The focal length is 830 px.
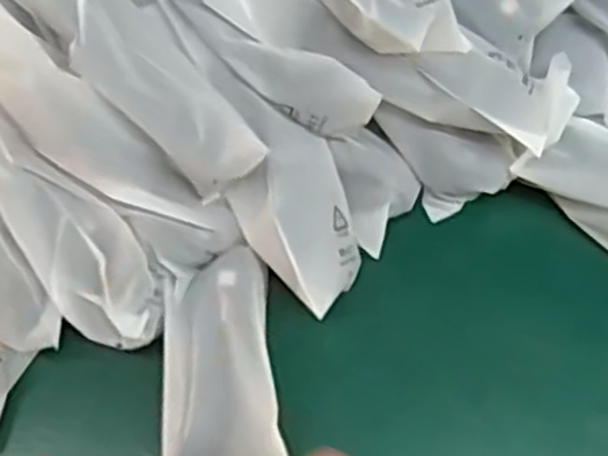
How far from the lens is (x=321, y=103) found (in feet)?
1.151

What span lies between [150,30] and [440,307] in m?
0.176

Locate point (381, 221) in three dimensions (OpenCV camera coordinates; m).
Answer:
(0.034, -0.004, 0.365)

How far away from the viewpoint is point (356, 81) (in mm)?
344

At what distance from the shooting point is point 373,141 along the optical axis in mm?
380

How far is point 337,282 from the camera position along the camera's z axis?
35.6 centimetres

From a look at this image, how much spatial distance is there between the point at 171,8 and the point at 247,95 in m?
0.050

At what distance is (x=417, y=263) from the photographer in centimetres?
38.5

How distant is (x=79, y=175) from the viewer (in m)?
0.353

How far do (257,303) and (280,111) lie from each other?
0.269 feet

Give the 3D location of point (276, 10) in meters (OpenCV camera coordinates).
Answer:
(-0.011, -0.094, 0.349)

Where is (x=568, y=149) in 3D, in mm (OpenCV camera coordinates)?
(120, -36, 367)

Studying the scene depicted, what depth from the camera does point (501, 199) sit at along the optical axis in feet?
1.272

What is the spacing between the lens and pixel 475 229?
1.270 feet

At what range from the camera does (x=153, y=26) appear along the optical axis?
35.1 cm

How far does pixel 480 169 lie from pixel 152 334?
15.9 centimetres
